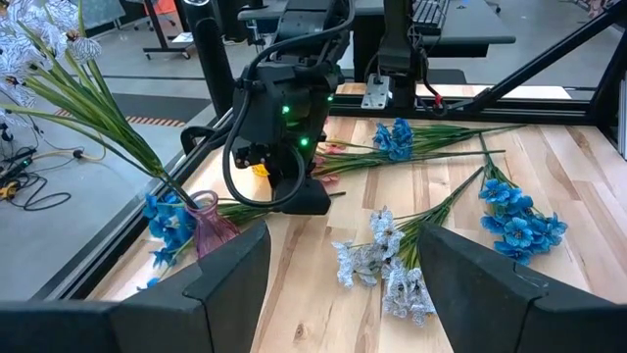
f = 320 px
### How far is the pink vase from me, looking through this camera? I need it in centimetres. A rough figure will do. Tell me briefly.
I'd estimate 37 cm.

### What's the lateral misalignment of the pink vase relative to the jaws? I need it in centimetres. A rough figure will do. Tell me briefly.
Roughly 13 cm to the left.

